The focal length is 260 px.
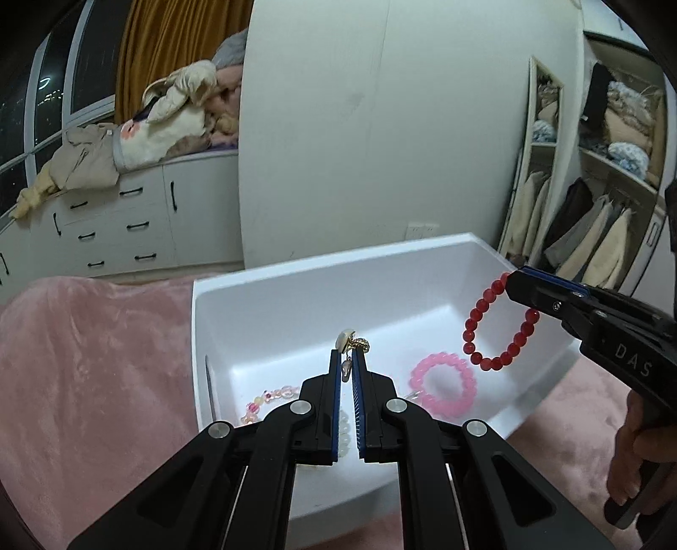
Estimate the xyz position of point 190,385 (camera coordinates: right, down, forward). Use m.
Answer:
(-0.132, 0.082, 0.190)

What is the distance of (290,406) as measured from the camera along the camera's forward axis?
7.6 cm

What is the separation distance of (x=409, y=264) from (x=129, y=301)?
1.146ft

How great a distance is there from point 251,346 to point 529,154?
1382 mm

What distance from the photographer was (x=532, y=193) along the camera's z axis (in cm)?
142.9

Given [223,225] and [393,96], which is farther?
[223,225]

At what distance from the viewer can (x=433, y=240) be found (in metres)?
0.246

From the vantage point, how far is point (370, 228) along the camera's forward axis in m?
1.002

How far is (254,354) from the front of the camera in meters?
0.229

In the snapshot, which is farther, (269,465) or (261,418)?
(261,418)

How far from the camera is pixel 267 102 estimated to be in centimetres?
54.3

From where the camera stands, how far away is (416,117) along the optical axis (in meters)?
0.737

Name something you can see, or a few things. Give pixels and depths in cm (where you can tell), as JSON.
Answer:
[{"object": "gold earring", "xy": [353, 345], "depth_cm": 12.6}, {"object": "white tray", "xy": [295, 279], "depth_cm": 19.8}, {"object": "white bin", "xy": [321, 275], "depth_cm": 20.6}, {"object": "pink blanket", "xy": [93, 360]}, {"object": "red bracelet", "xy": [499, 328]}, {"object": "curtain", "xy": [177, 38]}]

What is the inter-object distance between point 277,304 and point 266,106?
2.078 feet

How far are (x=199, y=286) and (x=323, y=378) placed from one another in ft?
0.426

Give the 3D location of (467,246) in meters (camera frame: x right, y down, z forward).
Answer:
(0.140, -0.051, 0.261)

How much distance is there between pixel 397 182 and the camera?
901 mm
